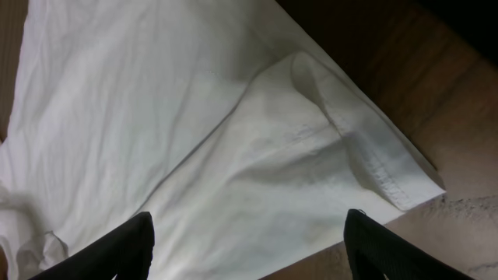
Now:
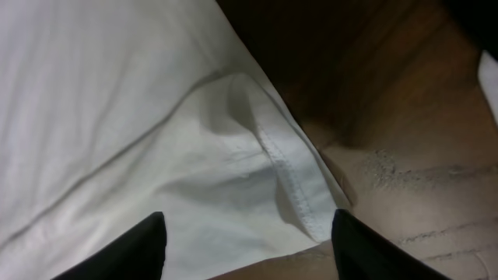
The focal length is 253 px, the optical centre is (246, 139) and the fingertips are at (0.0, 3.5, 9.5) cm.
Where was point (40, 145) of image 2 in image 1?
[127, 158]
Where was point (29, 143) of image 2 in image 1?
[119, 157]
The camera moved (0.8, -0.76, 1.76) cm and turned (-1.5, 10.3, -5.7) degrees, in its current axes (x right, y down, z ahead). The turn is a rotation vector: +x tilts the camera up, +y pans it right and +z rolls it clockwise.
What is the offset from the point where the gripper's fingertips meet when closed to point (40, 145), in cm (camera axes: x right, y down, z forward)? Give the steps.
Match in image 1: (127, 158)
Lens distortion: small, but the shift is too small to rely on once the turn is undone
Depth ~ 19.9 cm
Right of the camera ~ -16.5 cm
Down from the camera ~ 0.5 cm
From the fingertips = (right, down, depth) - fingertips = (-16.5, 0.5, 19.9) - (0.0, 3.5, 9.5) = (-16.5, -3.0, 10.4) cm
Between the fingers? no
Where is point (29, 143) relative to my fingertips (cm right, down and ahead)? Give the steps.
Match in image 1: (119, 157)
Lens distortion: small
Without the rotation = (119, 157) rotated by (1.5, -10.3, 5.7) degrees = (55, 135)
Parallax in x = 55 - 29 = 26 px
Pixels from centre = 55 - 246 = -191 px
Depth = (focal length * move right - pixels from centre * move ahead) / parallax = (253 * 0.8 - (-191) * 1.76) / 26 = (202.4 - (-336.16)) / 26 = 538.56 / 26 = 20.7 cm
Right of the camera ~ -18.0 cm
Down from the camera ~ 0.4 cm
From the fingertips = (right, down, depth) - fingertips = (-18.0, 0.4, 20.7) - (0.0, 3.5, 9.5) = (-18.0, -3.1, 11.2) cm
Between the fingers? no
